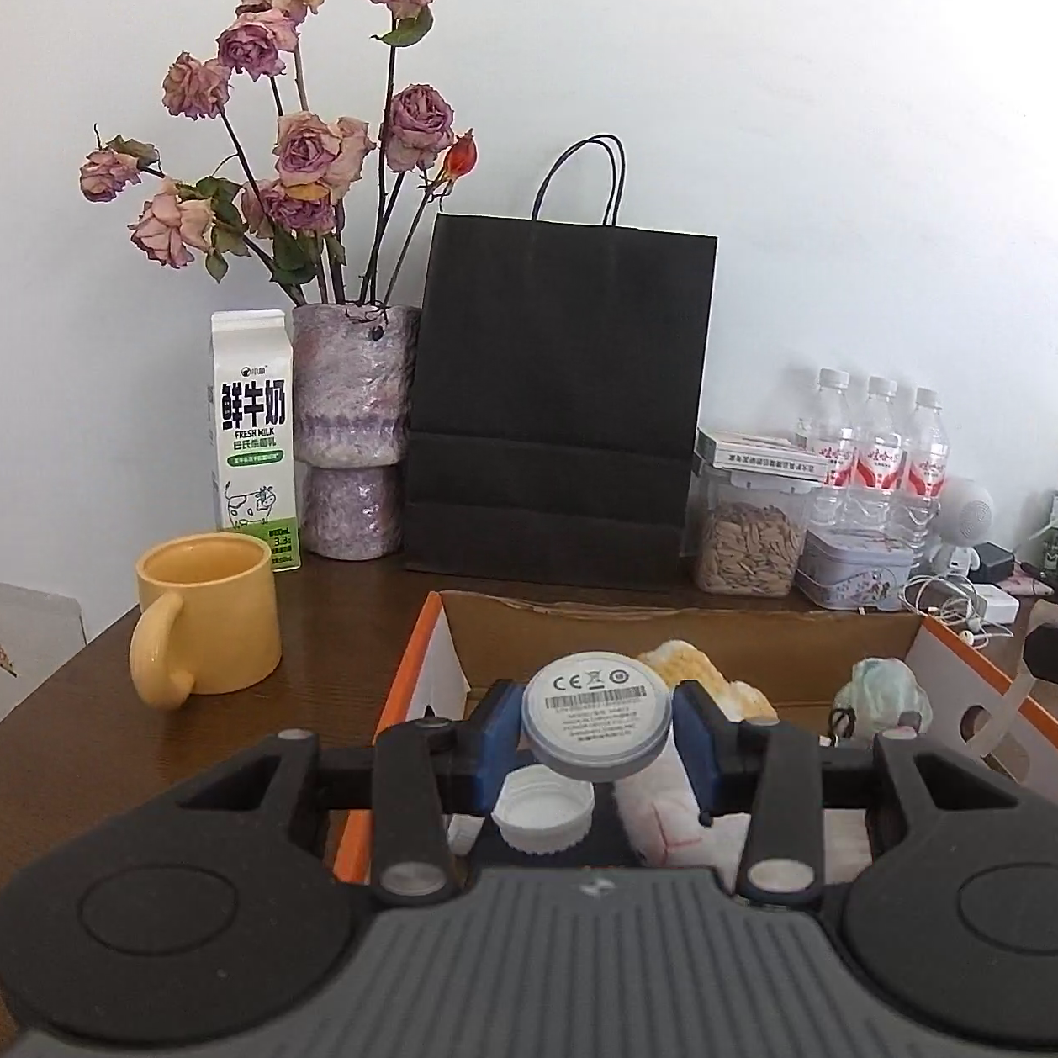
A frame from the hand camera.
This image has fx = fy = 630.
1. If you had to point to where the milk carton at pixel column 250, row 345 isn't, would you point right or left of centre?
right
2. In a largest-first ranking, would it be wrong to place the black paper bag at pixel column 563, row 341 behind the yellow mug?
yes
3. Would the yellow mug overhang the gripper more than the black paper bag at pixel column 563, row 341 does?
no
